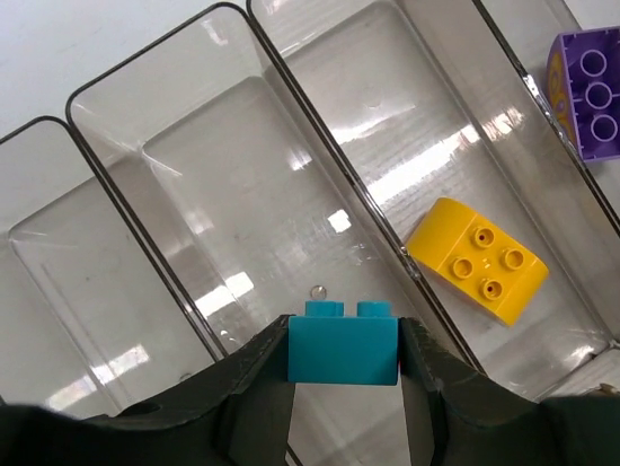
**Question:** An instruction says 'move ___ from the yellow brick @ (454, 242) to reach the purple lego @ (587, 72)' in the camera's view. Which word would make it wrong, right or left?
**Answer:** left

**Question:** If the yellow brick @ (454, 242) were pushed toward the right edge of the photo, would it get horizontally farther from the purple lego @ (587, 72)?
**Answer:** no

